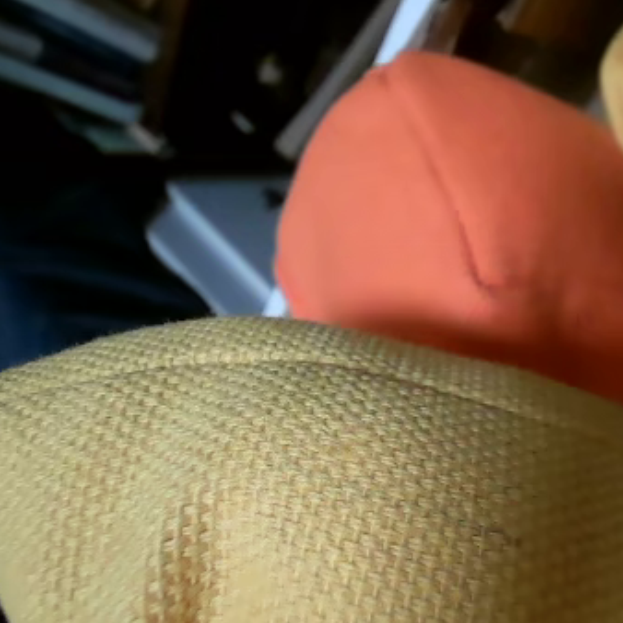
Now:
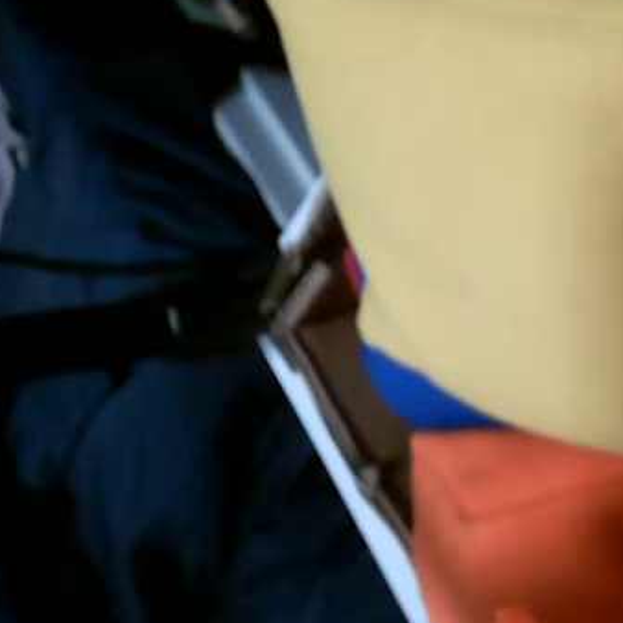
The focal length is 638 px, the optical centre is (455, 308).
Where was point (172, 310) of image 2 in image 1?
moved
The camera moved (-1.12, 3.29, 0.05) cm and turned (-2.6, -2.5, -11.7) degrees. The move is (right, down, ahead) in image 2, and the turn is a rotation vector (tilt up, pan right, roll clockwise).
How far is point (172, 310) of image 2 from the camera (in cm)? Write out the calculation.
In image 1: it moved, so can't triangulate
Estimated depth ≈ 24.6 cm
